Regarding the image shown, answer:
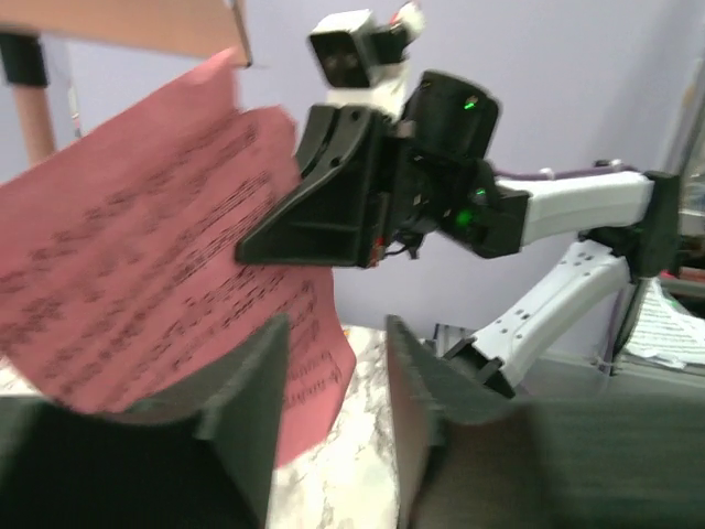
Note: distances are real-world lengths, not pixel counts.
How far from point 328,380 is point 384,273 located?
1.779ft

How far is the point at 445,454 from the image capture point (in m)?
0.050

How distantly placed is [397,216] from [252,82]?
575mm

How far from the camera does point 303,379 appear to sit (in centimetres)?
27.6

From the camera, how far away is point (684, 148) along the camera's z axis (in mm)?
609

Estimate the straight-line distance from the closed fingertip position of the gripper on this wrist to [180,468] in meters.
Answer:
0.095

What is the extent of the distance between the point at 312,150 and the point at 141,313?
0.454ft

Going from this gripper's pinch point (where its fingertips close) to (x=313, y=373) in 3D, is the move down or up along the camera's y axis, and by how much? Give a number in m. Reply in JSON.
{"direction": "down", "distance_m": 0.048}

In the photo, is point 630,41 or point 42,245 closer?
point 42,245

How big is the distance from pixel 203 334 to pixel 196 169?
0.269ft

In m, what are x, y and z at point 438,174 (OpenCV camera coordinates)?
(0.068, -0.078, 0.353)

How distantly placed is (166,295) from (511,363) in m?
0.394

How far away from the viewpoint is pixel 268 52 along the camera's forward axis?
0.713 metres

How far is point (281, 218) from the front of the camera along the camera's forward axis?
0.239 metres

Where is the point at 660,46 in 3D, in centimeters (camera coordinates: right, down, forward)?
(42.3, -31.0, 59.4)

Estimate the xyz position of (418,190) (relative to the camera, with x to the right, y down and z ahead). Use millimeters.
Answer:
(46, -59, 319)

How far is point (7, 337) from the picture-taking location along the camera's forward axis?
0.155 metres

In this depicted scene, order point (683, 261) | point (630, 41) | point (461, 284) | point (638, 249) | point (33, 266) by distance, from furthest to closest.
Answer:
point (683, 261) → point (461, 284) → point (630, 41) → point (638, 249) → point (33, 266)

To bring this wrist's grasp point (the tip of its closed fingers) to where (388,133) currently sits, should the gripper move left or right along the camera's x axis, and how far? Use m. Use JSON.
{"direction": "right", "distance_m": 0.027}

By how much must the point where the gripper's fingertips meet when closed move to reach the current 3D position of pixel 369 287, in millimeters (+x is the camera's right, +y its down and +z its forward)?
(32, 14, 685)

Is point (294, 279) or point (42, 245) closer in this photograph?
point (42, 245)

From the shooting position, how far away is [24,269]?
156 mm

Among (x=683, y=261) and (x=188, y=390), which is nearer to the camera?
(x=188, y=390)

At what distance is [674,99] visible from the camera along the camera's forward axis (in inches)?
24.25

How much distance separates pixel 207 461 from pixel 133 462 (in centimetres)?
1.8

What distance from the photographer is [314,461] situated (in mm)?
528

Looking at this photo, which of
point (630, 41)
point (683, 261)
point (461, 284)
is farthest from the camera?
point (683, 261)
